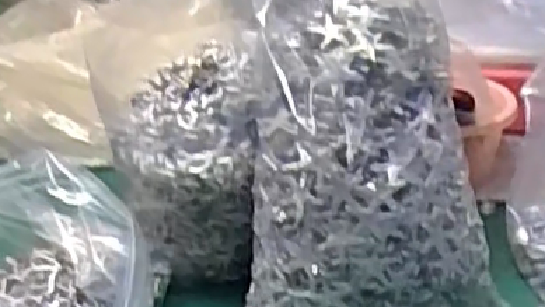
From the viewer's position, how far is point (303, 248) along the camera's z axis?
1.723 feet

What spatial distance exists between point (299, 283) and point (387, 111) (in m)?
0.117

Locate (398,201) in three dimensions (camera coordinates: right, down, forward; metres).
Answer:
(0.074, 0.028, 0.513)

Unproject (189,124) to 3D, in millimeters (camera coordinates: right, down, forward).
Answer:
(-53, -19, 566)

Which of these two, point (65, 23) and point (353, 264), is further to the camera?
point (65, 23)

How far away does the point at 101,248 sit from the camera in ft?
1.957

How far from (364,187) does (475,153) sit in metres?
0.244

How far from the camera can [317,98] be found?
0.528 m

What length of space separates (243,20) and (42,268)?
501mm

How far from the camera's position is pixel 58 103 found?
0.860 m

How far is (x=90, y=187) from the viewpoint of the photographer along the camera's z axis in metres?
0.591

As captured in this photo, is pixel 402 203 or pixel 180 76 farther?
pixel 180 76

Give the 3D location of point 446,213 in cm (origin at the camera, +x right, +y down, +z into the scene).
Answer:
(10.6, 3.7, 53.2)

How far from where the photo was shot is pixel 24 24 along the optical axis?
1.241m

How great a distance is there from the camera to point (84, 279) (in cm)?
58.7

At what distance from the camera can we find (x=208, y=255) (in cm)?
63.0

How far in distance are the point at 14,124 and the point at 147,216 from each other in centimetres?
30.1

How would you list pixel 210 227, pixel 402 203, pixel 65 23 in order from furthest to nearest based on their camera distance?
pixel 65 23 → pixel 210 227 → pixel 402 203

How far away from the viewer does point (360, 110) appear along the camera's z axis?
52.2cm

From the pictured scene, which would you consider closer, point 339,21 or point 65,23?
point 339,21

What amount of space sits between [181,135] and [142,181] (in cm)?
4.5

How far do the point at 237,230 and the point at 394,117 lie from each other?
144 mm

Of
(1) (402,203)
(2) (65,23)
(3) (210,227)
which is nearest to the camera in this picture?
(1) (402,203)
